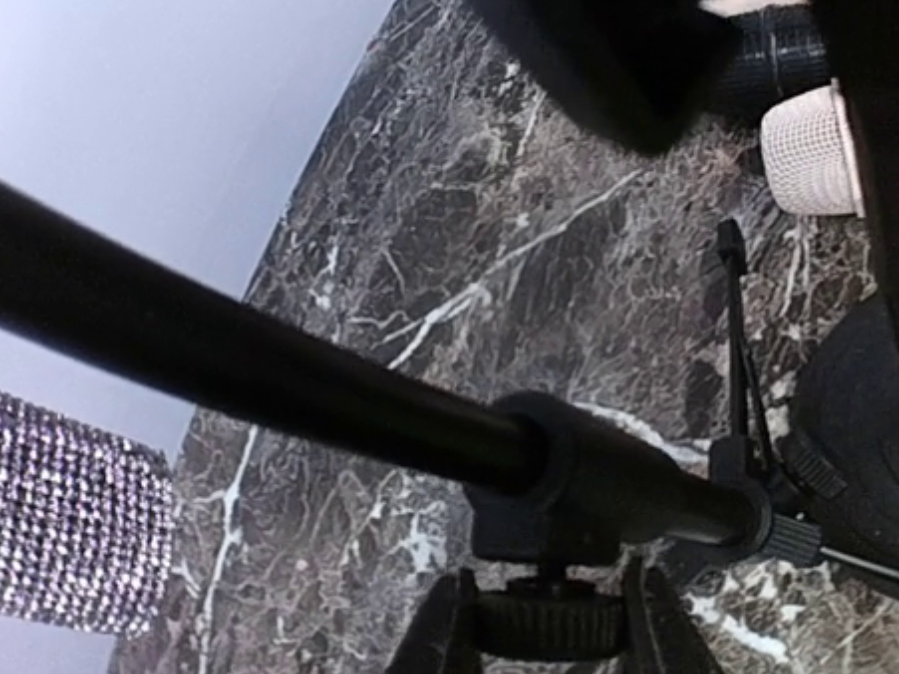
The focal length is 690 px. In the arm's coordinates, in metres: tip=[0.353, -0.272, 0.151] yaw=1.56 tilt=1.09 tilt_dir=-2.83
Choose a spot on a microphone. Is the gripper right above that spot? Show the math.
Microphone: pixel (44, 513)
Going straight down, the gripper lands at: (772, 603)
Gap right in the image ≈ -0.053 m
Gap up in the image ≈ 0.003 m
Image right, in the arm's axes = (cos(yaw), sin(yaw)) = (cos(1.56), sin(1.56)) = (0.011, 1.000)
Image up, in the arm's axes = (-sin(yaw), cos(yaw)) = (-1.000, 0.011)
Move = gap right × image right + gap up × image up = -0.053 × (0.011, 1.000) + 0.003 × (-1.000, 0.011) = (-0.004, -0.053) m
Target = tip + move = (0.353, -0.272) + (-0.004, -0.053) = (0.349, -0.325) m
Distance to move = √((-0.004)² + (-0.053)²) = 0.053 m
Lined up (within 0.02 m)? 0.053 ≥ 0.02, so no
